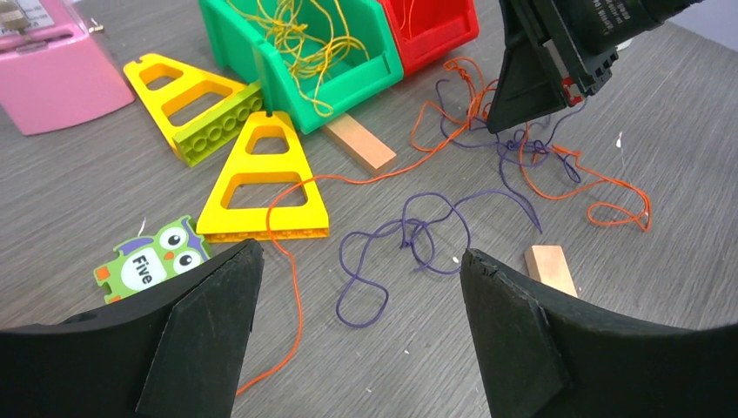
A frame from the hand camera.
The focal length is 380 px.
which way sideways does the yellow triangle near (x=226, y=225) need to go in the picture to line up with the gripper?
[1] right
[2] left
[1]

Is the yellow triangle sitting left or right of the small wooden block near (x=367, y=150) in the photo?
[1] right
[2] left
[2]

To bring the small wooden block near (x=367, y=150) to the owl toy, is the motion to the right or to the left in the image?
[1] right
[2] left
[2]

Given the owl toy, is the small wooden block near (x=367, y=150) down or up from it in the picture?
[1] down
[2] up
[2]

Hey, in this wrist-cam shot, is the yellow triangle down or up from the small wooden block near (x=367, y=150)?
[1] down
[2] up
[1]

